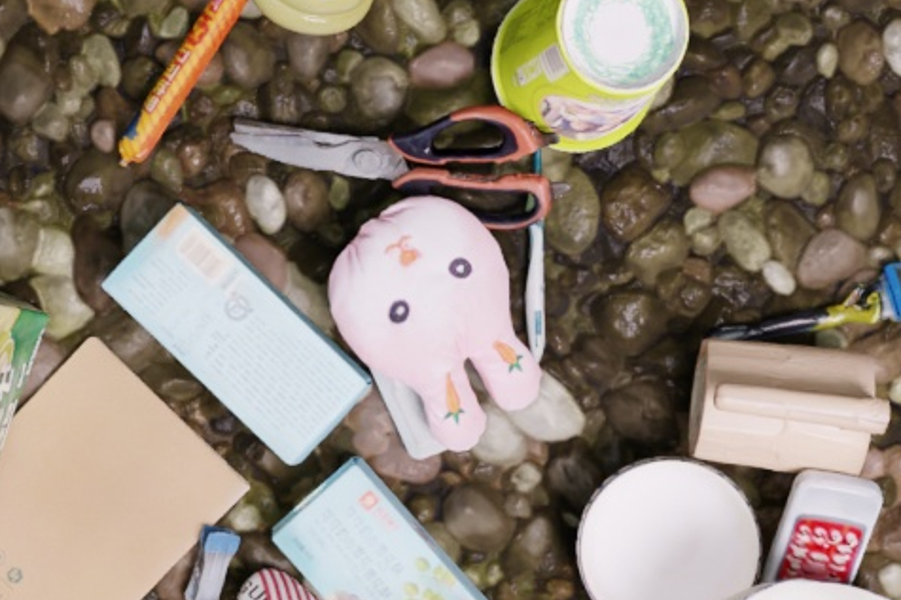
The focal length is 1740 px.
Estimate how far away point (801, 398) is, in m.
1.045
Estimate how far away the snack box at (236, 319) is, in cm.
113.0
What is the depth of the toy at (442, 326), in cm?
110.9
